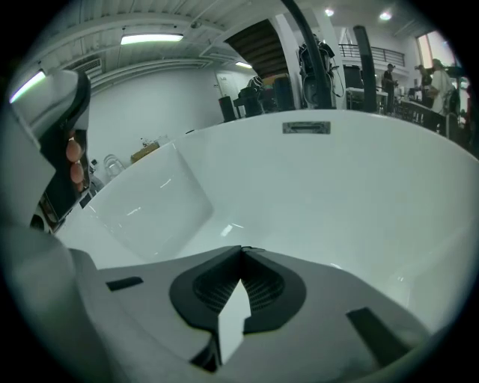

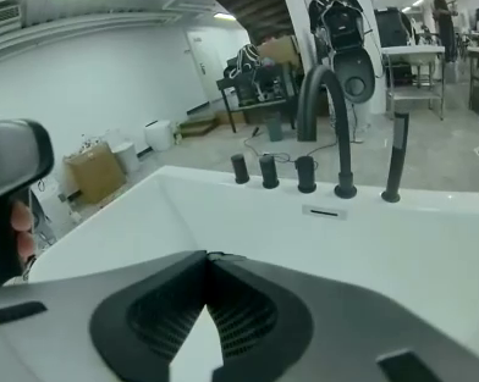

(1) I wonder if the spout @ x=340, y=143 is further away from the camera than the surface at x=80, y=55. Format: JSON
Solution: {"estimate": false}
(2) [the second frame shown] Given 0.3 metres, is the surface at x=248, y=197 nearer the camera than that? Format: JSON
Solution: {"estimate": false}
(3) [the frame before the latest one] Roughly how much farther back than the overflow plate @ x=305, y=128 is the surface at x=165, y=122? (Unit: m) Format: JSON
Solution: {"estimate_m": 2.20}
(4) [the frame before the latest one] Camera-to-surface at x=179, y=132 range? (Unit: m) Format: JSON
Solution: {"estimate_m": 2.80}
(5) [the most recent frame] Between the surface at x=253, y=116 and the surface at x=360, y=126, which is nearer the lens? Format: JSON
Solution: {"estimate": "surface at x=360, y=126"}
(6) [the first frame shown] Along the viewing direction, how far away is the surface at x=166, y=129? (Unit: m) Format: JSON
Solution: {"estimate_m": 2.49}
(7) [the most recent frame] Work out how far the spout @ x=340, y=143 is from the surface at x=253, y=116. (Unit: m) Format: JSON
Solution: {"estimate_m": 2.70}
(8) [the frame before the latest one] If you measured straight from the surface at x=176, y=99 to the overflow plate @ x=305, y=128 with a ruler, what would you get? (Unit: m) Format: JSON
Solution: {"estimate_m": 3.75}
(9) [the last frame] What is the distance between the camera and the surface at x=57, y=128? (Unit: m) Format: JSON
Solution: {"estimate_m": 1.85}
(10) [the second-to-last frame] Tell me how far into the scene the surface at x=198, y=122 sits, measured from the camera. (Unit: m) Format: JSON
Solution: {"estimate_m": 3.15}
